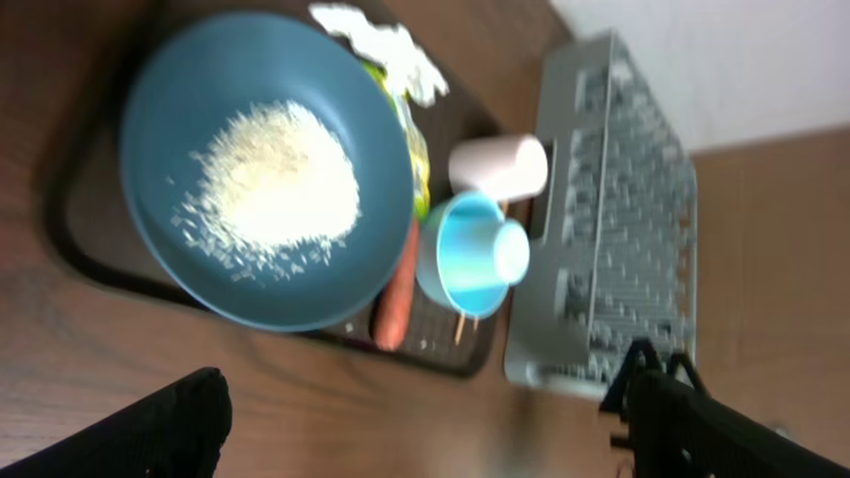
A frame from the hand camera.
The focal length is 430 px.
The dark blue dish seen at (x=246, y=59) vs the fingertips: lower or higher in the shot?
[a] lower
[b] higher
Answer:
b
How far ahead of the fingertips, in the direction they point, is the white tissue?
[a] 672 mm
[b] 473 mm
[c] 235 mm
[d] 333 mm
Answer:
d
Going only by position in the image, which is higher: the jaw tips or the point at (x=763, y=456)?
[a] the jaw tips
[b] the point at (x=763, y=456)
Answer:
a
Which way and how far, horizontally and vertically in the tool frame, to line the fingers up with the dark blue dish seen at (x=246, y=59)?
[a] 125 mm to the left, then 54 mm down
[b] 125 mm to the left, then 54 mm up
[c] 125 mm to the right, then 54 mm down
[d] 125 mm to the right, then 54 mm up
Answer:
b
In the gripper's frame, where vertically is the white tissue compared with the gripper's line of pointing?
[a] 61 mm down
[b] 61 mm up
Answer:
b
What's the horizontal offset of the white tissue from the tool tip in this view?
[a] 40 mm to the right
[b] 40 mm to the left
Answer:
b
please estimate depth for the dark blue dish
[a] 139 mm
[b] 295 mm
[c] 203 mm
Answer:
b
